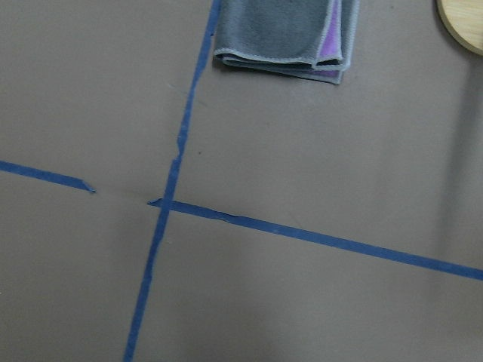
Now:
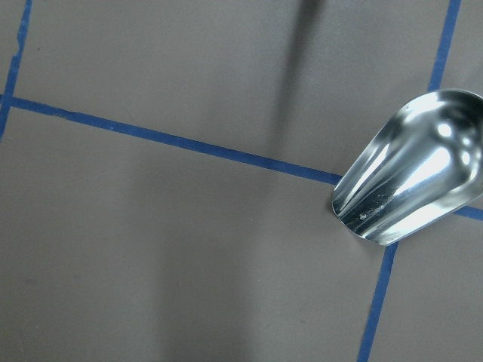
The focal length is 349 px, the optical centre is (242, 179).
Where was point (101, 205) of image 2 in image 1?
[266, 309]
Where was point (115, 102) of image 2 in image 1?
[278, 205]
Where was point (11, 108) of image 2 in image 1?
[171, 211]
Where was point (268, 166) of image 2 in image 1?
[434, 268]
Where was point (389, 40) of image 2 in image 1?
out of view
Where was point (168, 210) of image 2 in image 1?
[335, 314]
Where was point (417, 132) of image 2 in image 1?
out of view
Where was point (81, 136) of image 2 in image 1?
[244, 240]
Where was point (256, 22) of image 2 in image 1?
[417, 128]
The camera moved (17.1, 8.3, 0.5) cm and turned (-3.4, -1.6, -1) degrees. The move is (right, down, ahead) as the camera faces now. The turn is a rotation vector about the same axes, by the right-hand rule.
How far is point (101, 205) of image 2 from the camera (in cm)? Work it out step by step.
In image 1: (266, 309)
Lens distortion: small
With the camera's turn undone = (266, 309) rotated by (3.4, 1.6, 1) degrees = (273, 287)
Disparity in x = 273 - 101 = 172 px
Pixels from centre = 273 - 242 = 31 px
Depth = (focal length * move right - pixels from centre * move ahead) / disparity = (349 * 17.1 - 31 * 0.5) / 172 = (5967.9 - 15.5) / 172 = 5952.4 / 172 = 34.6 cm
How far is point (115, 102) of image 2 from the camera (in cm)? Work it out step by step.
In image 1: (278, 205)
Lens distortion: small
With the camera's turn undone = (278, 205) rotated by (3.4, 1.6, 1) degrees = (287, 185)
Disparity in x = 287 - 115 = 172 px
Pixels from centre = 287 - 242 = 45 px
Depth = (focal length * move right - pixels from centre * move ahead) / disparity = (349 * 17.1 - 45 * 0.5) / 172 = (5967.9 - 22.5) / 172 = 5945.4 / 172 = 34.6 cm
